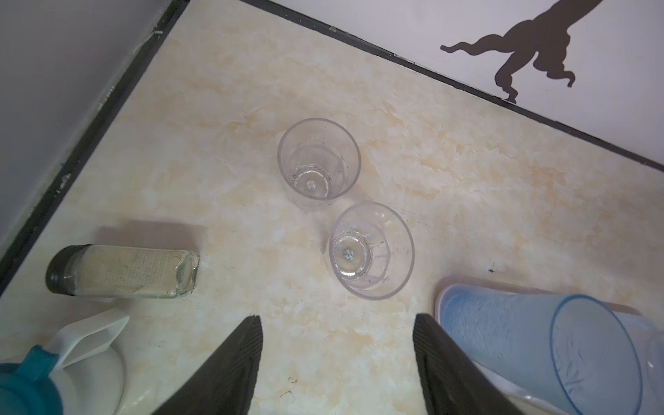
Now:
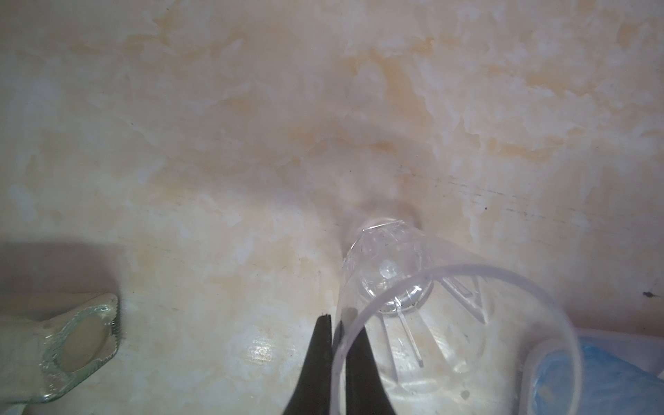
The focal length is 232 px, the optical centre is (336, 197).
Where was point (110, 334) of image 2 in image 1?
[192, 278]
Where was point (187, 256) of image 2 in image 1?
[245, 235]
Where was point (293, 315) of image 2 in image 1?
[305, 274]
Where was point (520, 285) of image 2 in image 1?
[428, 262]
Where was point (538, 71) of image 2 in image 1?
[425, 159]
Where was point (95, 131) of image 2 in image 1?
[202, 164]
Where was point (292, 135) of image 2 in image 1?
[309, 176]
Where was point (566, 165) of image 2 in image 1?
[443, 202]
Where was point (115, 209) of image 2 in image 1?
[205, 205]
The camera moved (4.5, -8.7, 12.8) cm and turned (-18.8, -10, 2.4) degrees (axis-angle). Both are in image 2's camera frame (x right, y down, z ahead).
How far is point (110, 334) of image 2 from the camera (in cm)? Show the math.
Same point in image 1: (192, 278)
Lens distortion: small, but non-square pixels can throw off triangulation
Depth ≈ 15.4 cm
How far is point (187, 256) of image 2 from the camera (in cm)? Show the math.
Same point in image 1: (245, 235)
Lens distortion: small
Without the rotation = (245, 235) rotated by (18.8, 10, -2.4) degrees = (290, 161)
Parallax in x = 290 - 187 = 103 px
Pixels from centre = 290 - 336 = -46 px
Depth = (focal length * move right - pixels from centre * move ahead) / parallax = (232 * 4.5 - (-46) * 12.8) / 103 = (1044 - (-588.8)) / 103 = 1632.8 / 103 = 15.9 cm
